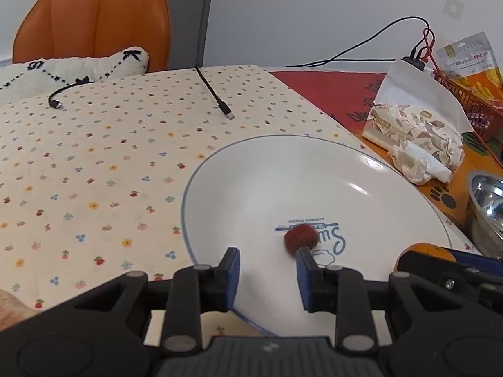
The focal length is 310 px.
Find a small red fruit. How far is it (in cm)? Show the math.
Position in the image: (303, 235)
Edges: (284, 245), (317, 231)
Size in the image = sqrt((317 - 284)^2 + (245 - 231)^2) = 36 px
Actual size: about 2.6 cm
Distance = focal length * actual size / size in the image = 310 * 2.6 / 36 = 22.4 cm
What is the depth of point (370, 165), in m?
0.29
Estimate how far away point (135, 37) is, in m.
0.69
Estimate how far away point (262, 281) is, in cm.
19.9
